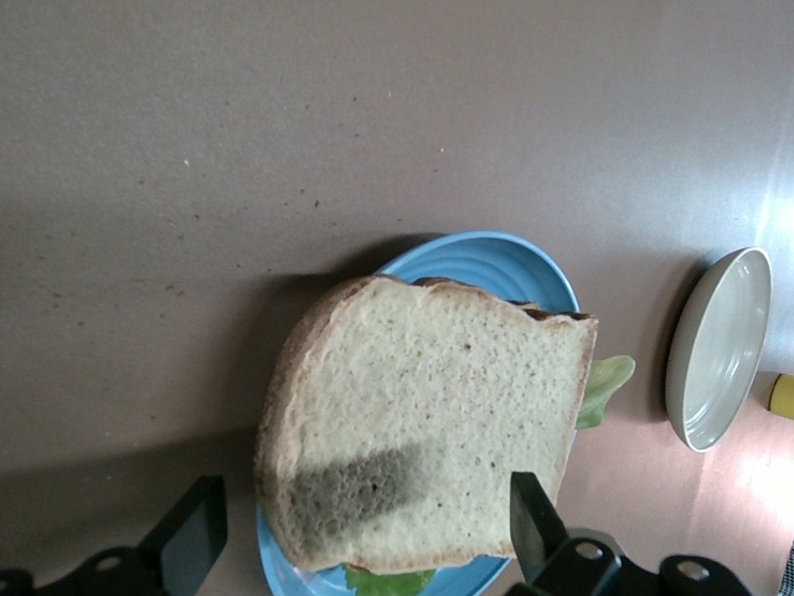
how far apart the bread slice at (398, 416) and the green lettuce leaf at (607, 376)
The distance separating the bread slice at (398, 416) and the green lettuce leaf at (607, 376) is roughly 13.5 centimetres.
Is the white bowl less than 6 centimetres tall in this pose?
yes
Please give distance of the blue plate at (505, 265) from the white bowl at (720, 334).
The vector from the blue plate at (505, 265) to the white bowl at (720, 334) has a length of 36.9 centimetres.
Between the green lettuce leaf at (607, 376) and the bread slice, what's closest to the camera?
The nearer to the camera, of the green lettuce leaf at (607, 376) and the bread slice, is the bread slice.
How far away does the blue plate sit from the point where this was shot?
The blue plate has a depth from the camera of 23.8 centimetres.
